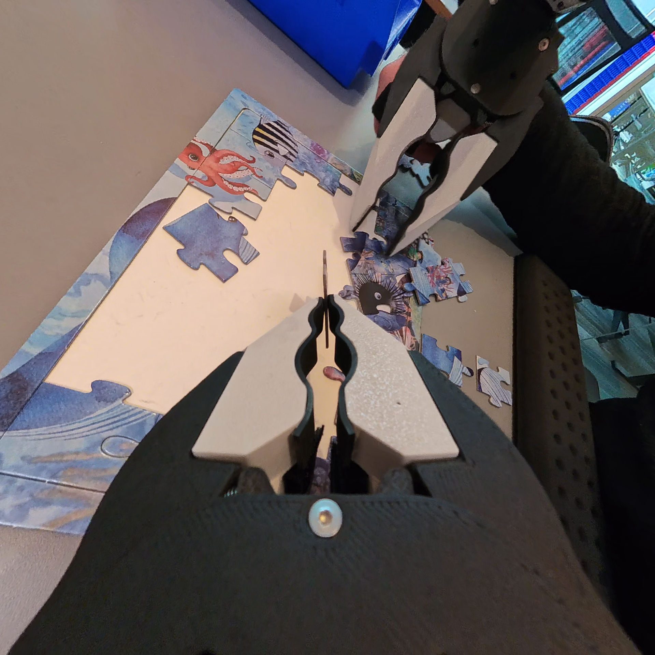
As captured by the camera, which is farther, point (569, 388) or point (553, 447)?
point (569, 388)

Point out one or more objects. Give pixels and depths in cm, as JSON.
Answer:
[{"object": "black perforated chair", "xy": [553, 390], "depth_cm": 26.4}, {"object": "dark sleeve", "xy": [584, 230], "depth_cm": 31.3}, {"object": "blue bin", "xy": [336, 32], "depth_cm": 27.1}, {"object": "puzzle board", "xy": [170, 319], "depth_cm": 14.8}]

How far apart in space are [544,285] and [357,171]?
0.869 ft

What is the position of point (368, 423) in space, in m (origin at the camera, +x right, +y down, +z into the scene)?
(0.011, 0.025, 0.070)

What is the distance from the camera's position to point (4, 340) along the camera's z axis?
11.6 cm

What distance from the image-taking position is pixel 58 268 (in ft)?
0.437

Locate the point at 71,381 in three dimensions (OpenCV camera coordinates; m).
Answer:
(-0.113, 0.024, 0.121)

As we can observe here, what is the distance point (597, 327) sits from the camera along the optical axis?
7.728 ft

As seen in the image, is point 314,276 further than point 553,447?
No

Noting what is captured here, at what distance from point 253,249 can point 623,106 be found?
5.125 m

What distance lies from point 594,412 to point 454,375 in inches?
8.06

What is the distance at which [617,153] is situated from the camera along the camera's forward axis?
11.443ft

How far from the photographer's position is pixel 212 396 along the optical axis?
78 mm

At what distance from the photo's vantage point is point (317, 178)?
0.785 feet

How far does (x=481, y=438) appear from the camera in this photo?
2.64 inches

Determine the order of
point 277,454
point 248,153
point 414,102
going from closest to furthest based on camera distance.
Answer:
point 277,454 → point 414,102 → point 248,153

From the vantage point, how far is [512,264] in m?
0.359

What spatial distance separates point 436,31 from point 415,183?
14.7 centimetres
